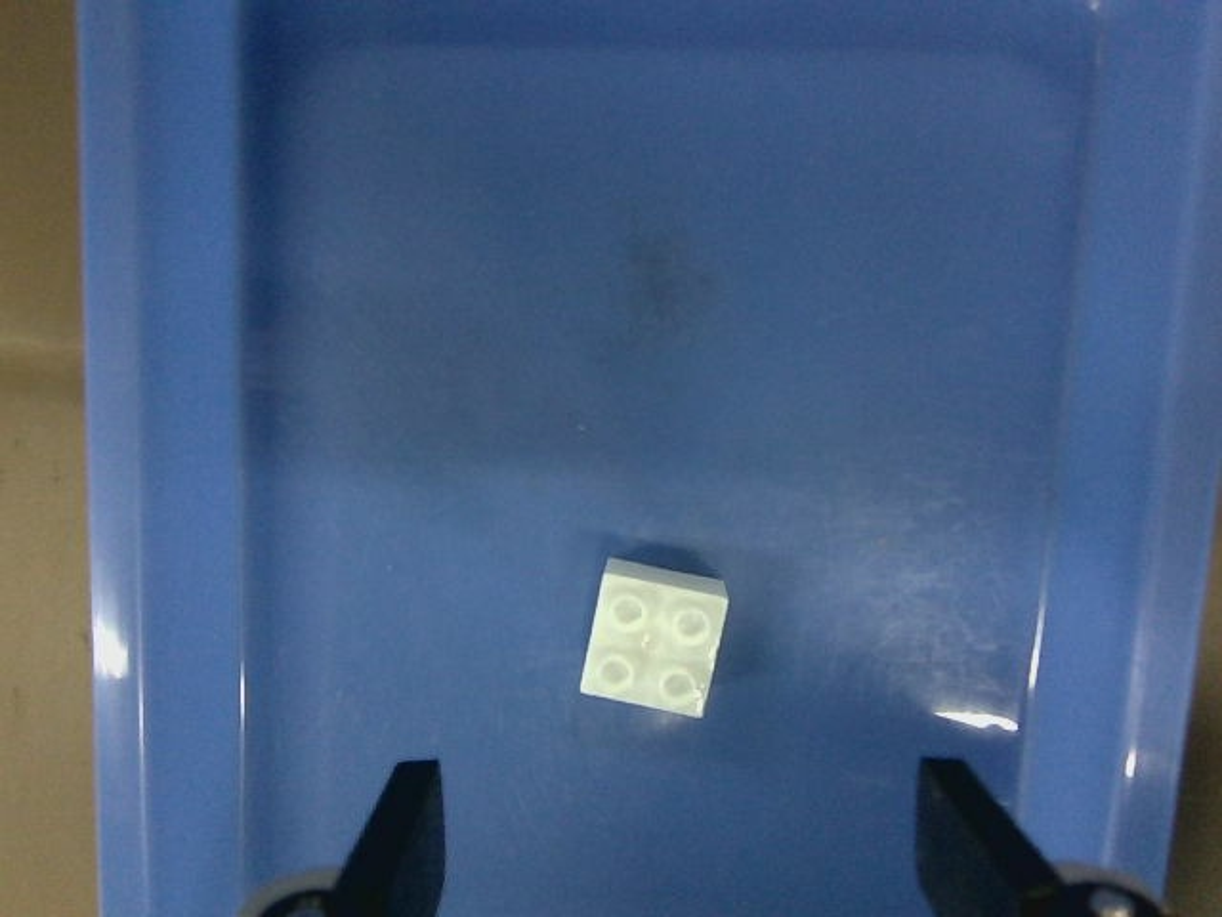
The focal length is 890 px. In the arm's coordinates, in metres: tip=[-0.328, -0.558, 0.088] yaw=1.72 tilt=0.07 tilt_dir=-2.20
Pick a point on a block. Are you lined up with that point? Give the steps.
Block: at (659, 619)
Spot straight below the gripper: (680, 671)
Gap right in the picture ≈ -0.005 m
Gap up in the picture ≈ 0.013 m
Picture right, in the arm's axes = (cos(yaw), sin(yaw)) = (cos(1.72), sin(1.72)) = (-0.149, 0.989)
Picture up, in the arm's axes = (-sin(yaw), cos(yaw)) = (-0.989, -0.149)
Move = gap right * picture right + gap up * picture up = -0.005 * (-0.149, 0.989) + 0.013 * (-0.989, -0.149) = (-0.012, -0.007) m
Target = tip + move = (-0.328, -0.558) + (-0.012, -0.007) = (-0.340, -0.565) m
Distance to move = sqrt((-0.012)^2 + (-0.007)^2) = 0.014 m
Lined up (within 0.02 m)? 0.014 < 0.02, so yes
